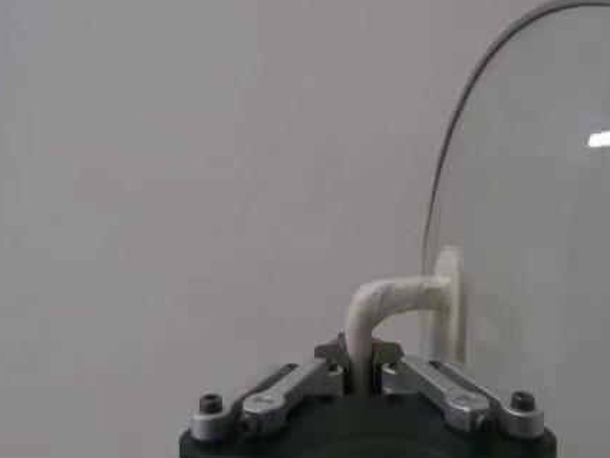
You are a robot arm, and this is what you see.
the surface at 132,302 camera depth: 59.6 cm
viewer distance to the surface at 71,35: 64.9 cm
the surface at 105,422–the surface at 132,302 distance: 15.6 cm
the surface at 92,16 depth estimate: 64.3 cm
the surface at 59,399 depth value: 60.9 cm
